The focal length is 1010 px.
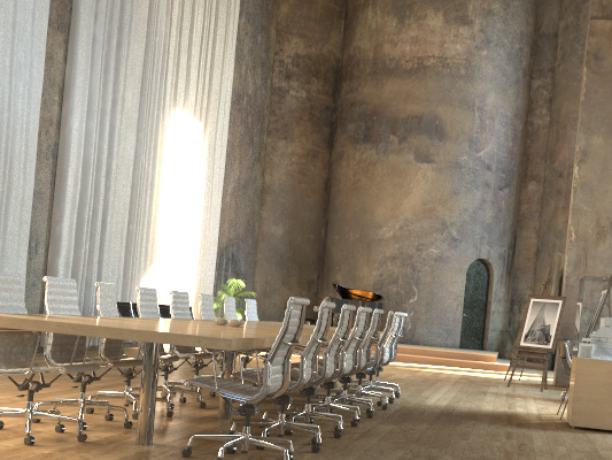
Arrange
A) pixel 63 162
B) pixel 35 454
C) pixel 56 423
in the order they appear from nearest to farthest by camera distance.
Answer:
pixel 35 454, pixel 56 423, pixel 63 162

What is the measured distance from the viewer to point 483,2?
2544 cm

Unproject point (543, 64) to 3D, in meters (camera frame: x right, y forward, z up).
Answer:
(6.14, 26.65, 4.22)

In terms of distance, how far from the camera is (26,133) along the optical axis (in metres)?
13.3

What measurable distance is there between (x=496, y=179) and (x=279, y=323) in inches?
580

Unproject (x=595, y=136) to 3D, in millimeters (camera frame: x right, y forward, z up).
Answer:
(5076, 17977, 1620)

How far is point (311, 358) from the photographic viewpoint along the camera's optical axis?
23.3ft

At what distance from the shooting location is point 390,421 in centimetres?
918

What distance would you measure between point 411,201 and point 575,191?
739 centimetres

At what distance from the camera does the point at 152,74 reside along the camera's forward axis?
17563 mm

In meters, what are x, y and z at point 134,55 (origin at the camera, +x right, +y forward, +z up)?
(-2.78, 16.71, 2.80)

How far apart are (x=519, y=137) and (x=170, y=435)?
67.6ft

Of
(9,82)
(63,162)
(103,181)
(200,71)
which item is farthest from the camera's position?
(200,71)

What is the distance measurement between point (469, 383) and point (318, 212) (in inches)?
446

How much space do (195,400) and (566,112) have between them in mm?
18392

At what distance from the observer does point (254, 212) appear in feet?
83.4

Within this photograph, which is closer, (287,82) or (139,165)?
(139,165)

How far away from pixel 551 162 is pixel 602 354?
5.02 m

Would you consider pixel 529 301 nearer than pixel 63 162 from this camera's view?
No

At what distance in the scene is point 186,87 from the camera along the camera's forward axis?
1932cm

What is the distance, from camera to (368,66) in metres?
26.1

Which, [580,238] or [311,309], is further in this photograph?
[311,309]

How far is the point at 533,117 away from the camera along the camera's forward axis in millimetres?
26580
